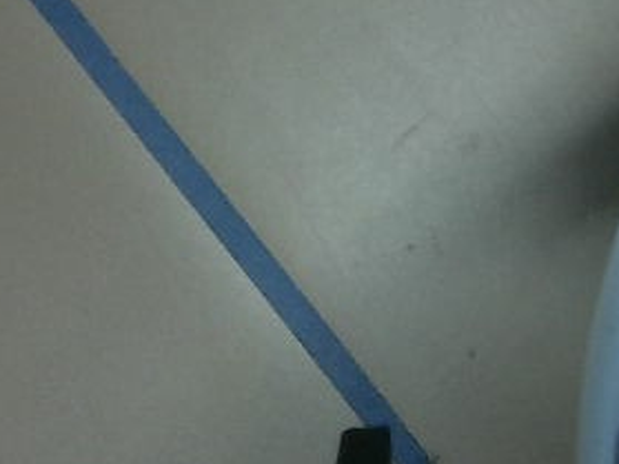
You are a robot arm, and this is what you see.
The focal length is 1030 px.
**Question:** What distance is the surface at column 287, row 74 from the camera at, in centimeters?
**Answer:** 27.1 centimeters from the camera.

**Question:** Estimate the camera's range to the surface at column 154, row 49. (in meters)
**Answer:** Maybe 0.281 meters.

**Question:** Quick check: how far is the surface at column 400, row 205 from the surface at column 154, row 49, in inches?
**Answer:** It comes to 3.1 inches.

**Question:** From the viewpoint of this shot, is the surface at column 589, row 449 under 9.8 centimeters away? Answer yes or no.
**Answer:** no

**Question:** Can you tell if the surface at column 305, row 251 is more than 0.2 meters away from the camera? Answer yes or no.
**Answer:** yes

